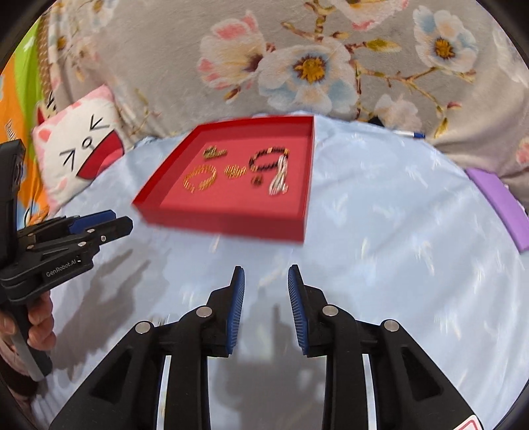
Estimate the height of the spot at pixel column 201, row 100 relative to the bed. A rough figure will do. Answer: 10 centimeters
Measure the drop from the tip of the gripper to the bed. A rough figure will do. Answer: 7 centimeters
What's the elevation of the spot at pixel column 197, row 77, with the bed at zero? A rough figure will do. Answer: 17 centimeters
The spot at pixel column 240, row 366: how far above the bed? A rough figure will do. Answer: 0 centimeters
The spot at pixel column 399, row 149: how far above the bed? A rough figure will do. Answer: 3 centimeters
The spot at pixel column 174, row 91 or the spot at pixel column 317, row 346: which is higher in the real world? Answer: the spot at pixel column 174, row 91
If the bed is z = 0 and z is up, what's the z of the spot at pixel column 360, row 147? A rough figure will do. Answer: 3 centimeters
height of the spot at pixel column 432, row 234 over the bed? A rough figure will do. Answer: 0 centimeters
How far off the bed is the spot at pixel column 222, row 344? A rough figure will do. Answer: 11 centimeters
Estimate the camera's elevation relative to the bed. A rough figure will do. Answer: 18 centimeters
